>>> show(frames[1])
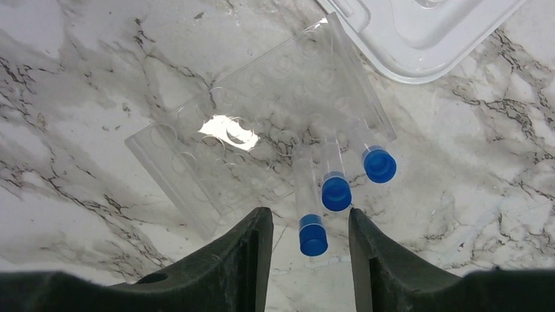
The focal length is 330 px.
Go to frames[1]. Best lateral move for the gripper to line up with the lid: right.
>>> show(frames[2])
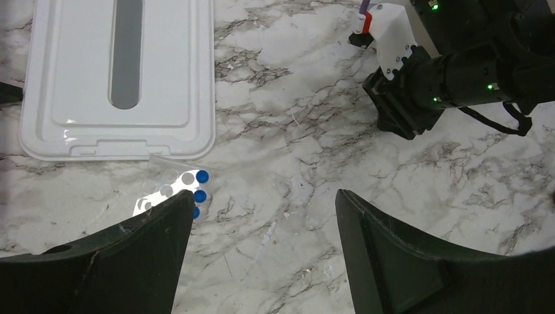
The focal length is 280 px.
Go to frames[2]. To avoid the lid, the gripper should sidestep right.
